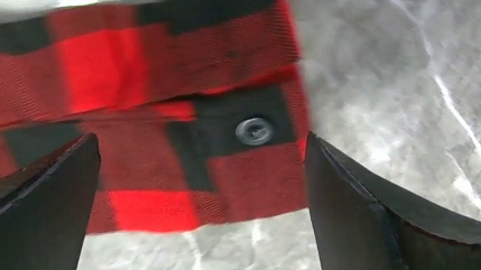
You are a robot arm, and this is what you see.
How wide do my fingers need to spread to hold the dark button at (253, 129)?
0.6 in

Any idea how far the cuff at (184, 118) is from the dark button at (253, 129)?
1.0 in

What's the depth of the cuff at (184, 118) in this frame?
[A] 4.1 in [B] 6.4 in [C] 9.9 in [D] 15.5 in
B

